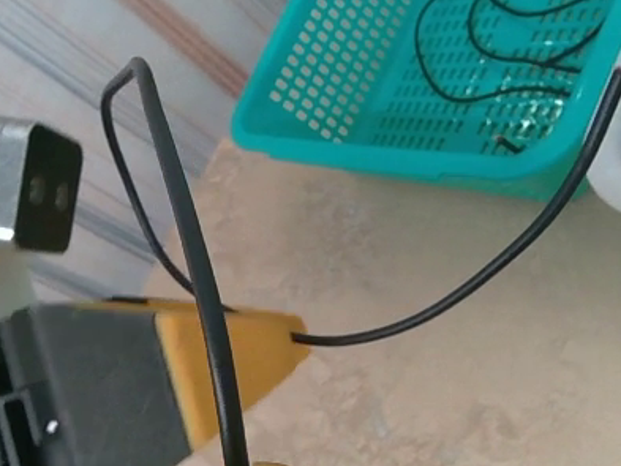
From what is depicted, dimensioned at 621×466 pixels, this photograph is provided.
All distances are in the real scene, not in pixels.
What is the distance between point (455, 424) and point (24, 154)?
29.6 centimetres

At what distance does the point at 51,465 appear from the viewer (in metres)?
0.158

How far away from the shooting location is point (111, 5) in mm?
630

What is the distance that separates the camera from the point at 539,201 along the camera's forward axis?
41.5cm

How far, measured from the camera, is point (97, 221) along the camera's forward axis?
0.666 m

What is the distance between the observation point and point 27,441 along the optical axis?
15.9 centimetres

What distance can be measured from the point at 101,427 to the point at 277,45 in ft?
1.271

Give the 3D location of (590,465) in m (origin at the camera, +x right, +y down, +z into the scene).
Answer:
(0.144, 0.120, 0.330)

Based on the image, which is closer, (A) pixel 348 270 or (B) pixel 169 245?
(A) pixel 348 270

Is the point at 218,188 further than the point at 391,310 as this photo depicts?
Yes

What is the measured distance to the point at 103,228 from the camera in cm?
67.1

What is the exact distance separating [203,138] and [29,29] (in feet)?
0.743

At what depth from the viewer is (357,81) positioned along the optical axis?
533mm

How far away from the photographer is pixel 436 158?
34.4cm

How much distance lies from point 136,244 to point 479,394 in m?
0.450

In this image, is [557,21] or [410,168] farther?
[557,21]

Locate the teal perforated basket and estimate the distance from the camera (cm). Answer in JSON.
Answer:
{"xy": [403, 152], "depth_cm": 35.9}

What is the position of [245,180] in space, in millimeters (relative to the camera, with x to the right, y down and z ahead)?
(-65, -51, 613)

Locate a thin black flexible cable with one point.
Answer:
[209, 294]
